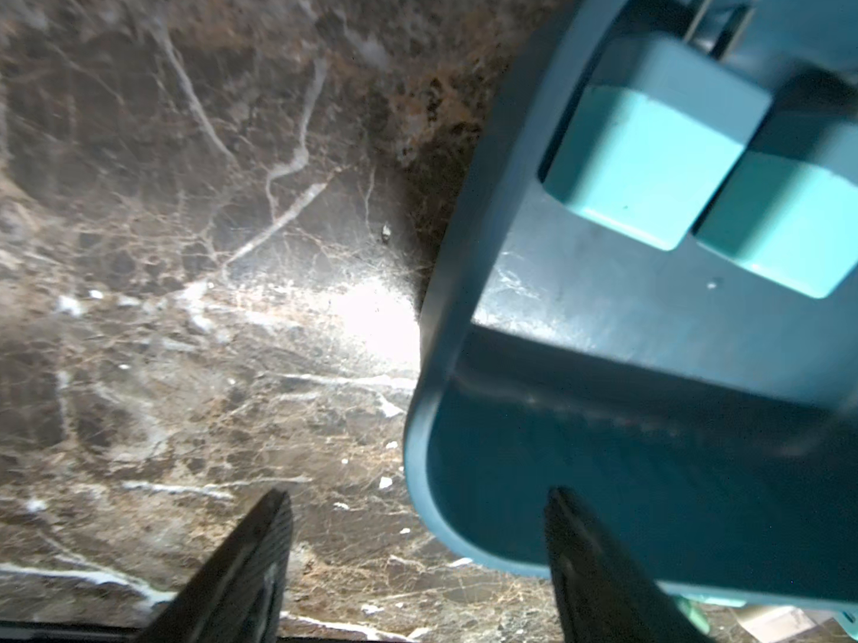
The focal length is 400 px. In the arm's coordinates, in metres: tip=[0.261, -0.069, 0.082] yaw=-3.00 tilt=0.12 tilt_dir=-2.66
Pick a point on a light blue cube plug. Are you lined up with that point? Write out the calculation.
Light blue cube plug: pixel (668, 115)
Going straight down, the gripper lands at: (414, 495)
Error right in the picture ~ 0.070 m
Error up in the picture ~ 0.080 m
Picture right, in the arm's axes = (cos(yaw), sin(yaw)) = (cos(-3.00), sin(-3.00)) = (-0.990, -0.141)
Picture up, in the arm's axes = (-sin(yaw), cos(yaw)) = (0.141, -0.990)
Move = error right * picture right + error up * picture up = 0.070 * (-0.990, -0.141) + 0.080 * (0.141, -0.990) = (-0.058, -0.089) m
Goal = tip + move = (0.261, -0.069) + (-0.058, -0.089) = (0.203, -0.158) m
Distance to move = sqrt((-0.058)**2 + (-0.089)**2) = 0.106 m
Lined up (within 0.02 m)? 0.106 >= 0.02, so no
